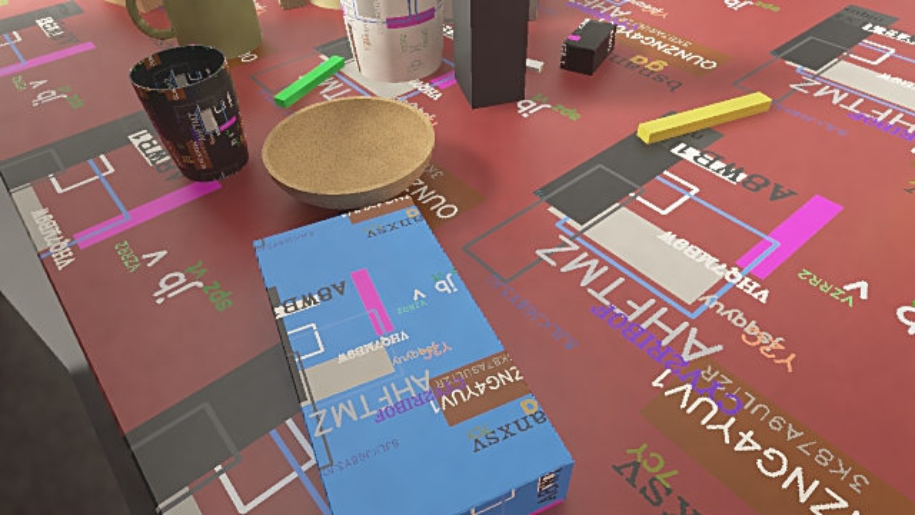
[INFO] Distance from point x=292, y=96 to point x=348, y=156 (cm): 11.6
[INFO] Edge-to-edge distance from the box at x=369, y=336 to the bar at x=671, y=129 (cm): 21.8
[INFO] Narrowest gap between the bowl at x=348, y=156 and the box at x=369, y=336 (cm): 1.7
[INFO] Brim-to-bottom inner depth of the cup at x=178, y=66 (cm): 7.7
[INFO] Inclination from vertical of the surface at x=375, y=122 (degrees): 38
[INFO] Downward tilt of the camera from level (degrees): 45
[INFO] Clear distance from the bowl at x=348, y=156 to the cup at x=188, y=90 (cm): 3.2
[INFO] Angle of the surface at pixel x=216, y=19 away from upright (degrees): 1
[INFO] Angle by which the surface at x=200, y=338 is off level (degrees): 0
